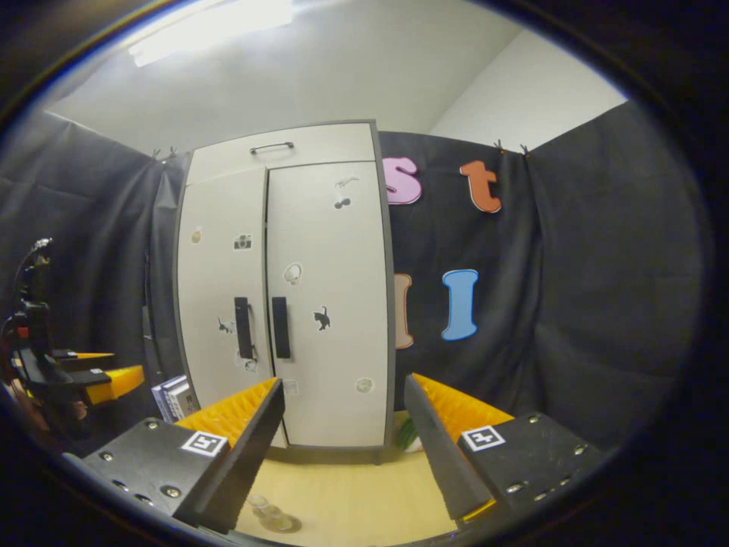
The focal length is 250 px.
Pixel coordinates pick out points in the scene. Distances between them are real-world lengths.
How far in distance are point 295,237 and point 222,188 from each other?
244 mm

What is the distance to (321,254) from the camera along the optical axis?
1.607 feet

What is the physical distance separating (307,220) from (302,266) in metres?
0.112

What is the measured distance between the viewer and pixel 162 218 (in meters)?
0.731

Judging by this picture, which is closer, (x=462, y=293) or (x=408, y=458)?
(x=408, y=458)

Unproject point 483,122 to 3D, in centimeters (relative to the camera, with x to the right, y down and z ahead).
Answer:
(103.4, -141.9, 147.4)

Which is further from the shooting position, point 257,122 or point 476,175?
point 257,122

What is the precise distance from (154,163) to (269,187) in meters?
0.825

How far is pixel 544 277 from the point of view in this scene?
0.881 metres

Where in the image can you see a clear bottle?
(267, 518)

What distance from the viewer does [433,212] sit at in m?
0.921

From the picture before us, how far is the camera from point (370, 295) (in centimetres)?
48.8

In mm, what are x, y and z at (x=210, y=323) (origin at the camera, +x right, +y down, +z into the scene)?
(-348, 128, 462)

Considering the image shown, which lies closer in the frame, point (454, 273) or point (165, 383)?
point (165, 383)

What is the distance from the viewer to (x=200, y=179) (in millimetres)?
486

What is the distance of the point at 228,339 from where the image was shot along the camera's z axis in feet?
1.515

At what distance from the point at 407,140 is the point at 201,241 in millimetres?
979

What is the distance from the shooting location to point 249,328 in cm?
45.2

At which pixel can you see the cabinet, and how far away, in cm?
(286,296), 47.7 cm
